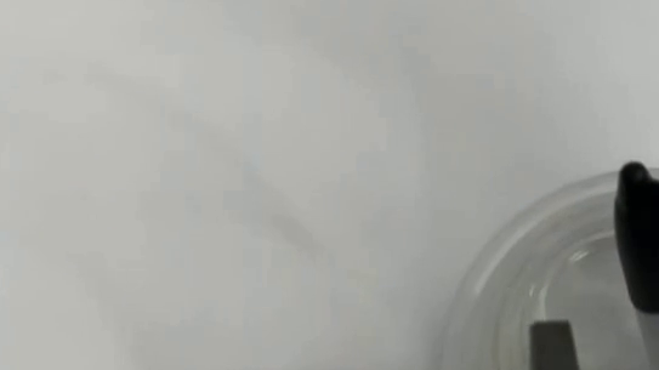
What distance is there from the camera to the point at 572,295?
29.4cm

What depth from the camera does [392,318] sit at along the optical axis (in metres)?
0.31

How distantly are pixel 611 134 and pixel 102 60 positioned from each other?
0.584ft

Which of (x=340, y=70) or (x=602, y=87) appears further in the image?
(x=340, y=70)

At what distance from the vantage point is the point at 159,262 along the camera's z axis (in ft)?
1.08

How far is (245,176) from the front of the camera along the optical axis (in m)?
0.32

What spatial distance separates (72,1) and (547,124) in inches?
6.71

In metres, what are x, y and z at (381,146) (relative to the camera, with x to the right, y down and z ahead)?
(0.018, -0.013, 0.311)

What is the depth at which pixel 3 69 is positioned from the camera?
346 mm

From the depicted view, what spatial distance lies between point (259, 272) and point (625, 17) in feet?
0.50

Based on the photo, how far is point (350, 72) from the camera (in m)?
0.32

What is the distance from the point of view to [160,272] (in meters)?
0.33

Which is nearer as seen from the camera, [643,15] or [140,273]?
[643,15]

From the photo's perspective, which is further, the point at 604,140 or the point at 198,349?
the point at 198,349

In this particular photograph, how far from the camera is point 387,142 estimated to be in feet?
1.02

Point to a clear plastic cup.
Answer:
(609, 345)

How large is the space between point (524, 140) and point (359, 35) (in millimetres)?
67

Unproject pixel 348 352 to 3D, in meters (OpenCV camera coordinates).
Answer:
(0.007, 0.058, 0.311)
